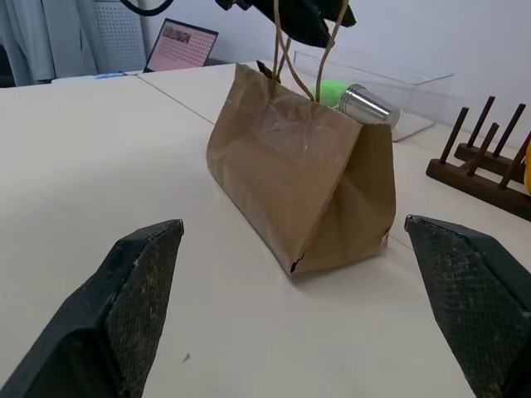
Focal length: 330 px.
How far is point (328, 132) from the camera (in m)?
0.239
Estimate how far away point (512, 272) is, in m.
0.066
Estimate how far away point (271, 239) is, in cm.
27.5
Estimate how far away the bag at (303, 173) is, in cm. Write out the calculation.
Physical size ≈ 12.4 cm
Edge pixels: (271, 250), (331, 108)
Apparent size = √((331 - 271)² + (250 - 108)²) = 154 px
Depth = focal length · physical size / apparent size = 330 · 12.4 / 154 = 26.6 cm
